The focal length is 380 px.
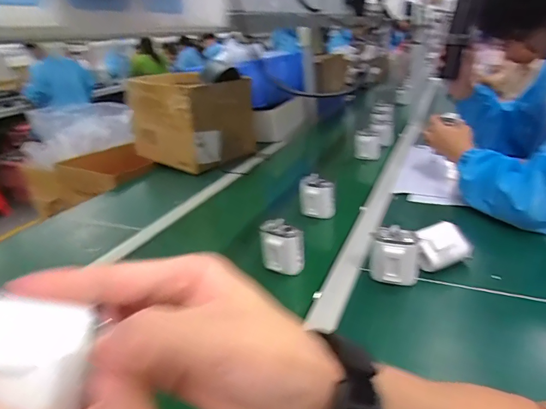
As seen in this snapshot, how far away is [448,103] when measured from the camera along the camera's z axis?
63.16 inches

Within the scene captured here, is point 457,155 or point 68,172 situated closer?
point 457,155

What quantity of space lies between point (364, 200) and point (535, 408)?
968mm

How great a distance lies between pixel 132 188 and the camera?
3.842 ft

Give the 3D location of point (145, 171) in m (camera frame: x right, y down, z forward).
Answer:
(-0.406, -0.106, 1.195)

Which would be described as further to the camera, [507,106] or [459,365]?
[507,106]

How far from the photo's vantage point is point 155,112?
1166 millimetres

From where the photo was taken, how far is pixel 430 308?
1.887ft

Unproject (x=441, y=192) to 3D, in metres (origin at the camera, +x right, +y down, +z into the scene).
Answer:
(0.436, -0.032, 0.973)

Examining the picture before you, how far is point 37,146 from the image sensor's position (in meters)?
1.452

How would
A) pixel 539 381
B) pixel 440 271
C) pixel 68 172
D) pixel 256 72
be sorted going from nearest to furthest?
pixel 539 381, pixel 440 271, pixel 68 172, pixel 256 72

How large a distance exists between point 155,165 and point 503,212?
975mm

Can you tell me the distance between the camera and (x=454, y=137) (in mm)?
941

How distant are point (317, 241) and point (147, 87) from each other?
71.5cm

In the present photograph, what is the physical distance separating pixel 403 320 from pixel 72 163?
1148 mm

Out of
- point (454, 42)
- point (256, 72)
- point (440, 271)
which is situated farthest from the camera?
point (256, 72)

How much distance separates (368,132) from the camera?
115.4 centimetres

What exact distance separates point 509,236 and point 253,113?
0.927 m

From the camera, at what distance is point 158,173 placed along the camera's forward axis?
3.982 ft

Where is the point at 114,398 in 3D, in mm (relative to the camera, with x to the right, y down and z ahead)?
(-62, 76, 147)

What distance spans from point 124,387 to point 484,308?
550mm

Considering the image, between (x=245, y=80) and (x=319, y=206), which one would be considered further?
(x=245, y=80)

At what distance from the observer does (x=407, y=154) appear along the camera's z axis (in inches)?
47.06
